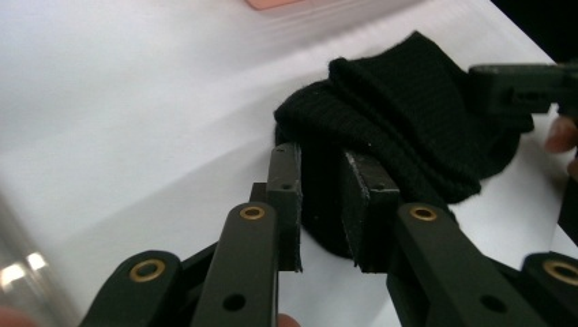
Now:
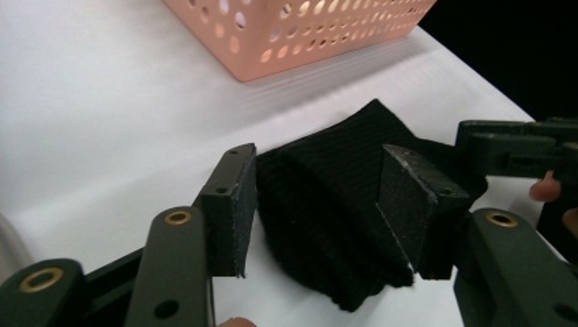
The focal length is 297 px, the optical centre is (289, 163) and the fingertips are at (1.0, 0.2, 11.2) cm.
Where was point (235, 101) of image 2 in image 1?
[251, 33]
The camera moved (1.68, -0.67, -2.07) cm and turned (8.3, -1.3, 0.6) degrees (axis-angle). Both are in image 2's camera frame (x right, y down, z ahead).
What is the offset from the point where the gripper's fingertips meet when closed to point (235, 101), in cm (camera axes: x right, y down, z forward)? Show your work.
In image 1: (251, 33)
Lens distortion: small
With the camera's turn undone = (251, 33) rotated by (-8.3, 1.3, -0.6) degrees = (258, 82)
Shift in x = 258 - 235 = 23 px
Pixels from centre = 258 - 289 = -31 px
Depth = (focal length * move right - pixels from centre * move ahead) / shift = (297 * 1.68 - (-31) * (-2.07)) / 23 = (498.96 - 64.17) / 23 = 434.79 / 23 = 18.9 cm
Right of the camera = (x - centre x) * depth / focal length = (235 - 289) * 18.9 / 297 = -3.4 cm
Down from the camera = (y - centre y) * depth / focal length = (101 - 163) * 18.9 / 297 = -3.9 cm
Offset = (right, down, depth) - fingertips = (-3.4, -3.9, 18.9) - (1.0, 0.2, 11.2) = (-4.4, -4.1, 7.7) cm
Is that point where the fingertips would close? no
